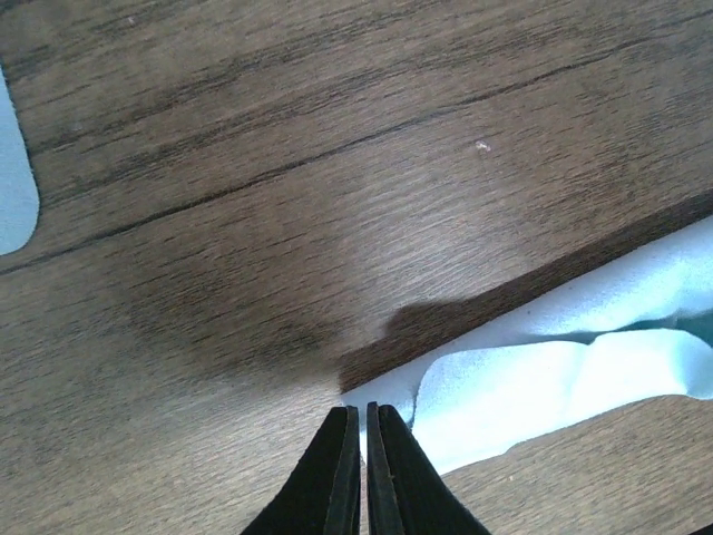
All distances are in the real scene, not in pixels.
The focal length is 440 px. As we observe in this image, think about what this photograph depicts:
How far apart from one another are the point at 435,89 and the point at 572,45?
34 millimetres

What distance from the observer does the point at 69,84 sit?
0.083 metres

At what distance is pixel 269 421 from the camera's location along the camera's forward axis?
0.115m

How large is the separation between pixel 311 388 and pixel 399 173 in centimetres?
5.9

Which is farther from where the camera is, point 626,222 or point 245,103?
point 626,222

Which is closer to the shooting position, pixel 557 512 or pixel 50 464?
pixel 50 464

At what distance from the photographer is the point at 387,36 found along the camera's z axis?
0.092m

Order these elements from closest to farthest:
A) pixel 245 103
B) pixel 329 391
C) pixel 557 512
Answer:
pixel 245 103, pixel 329 391, pixel 557 512

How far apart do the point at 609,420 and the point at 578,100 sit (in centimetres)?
9.9

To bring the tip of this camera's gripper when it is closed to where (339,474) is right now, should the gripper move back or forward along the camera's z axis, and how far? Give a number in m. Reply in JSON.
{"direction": "back", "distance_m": 0.032}

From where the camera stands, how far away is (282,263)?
102 mm

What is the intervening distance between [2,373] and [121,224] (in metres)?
0.045

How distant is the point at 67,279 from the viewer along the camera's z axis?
9.4cm

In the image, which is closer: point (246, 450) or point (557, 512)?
point (246, 450)

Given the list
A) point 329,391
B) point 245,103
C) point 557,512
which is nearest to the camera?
point 245,103

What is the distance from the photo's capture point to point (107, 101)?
8.6cm

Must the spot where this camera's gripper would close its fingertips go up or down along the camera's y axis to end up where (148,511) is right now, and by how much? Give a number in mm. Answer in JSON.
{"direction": "down", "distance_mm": 30}

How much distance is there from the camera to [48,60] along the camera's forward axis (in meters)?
0.082

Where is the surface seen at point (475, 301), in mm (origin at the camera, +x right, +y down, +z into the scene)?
(30, 8, 115)

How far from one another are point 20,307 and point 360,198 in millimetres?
78

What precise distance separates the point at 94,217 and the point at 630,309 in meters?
0.127

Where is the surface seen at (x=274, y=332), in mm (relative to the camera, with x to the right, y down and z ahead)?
(-21, 15, 107)

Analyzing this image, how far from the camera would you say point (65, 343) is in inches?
3.88

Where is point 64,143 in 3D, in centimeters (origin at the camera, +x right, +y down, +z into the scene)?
(-5.9, -2.6, 8.6)

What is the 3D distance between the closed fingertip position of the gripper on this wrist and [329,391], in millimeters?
22

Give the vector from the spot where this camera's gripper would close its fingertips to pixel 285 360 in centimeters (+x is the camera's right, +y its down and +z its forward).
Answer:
(-2.0, -1.2, 1.5)

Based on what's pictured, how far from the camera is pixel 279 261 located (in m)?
0.102
